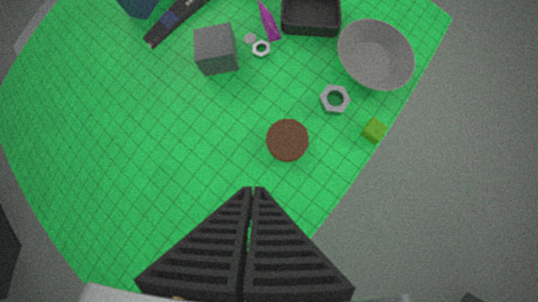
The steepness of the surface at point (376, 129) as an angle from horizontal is 0°.
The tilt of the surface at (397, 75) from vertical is 44°.
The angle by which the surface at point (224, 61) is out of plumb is 0°.
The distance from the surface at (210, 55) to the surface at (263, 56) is 8 cm.
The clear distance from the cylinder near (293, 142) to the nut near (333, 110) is 4 cm.
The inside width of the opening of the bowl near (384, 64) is 12 cm.
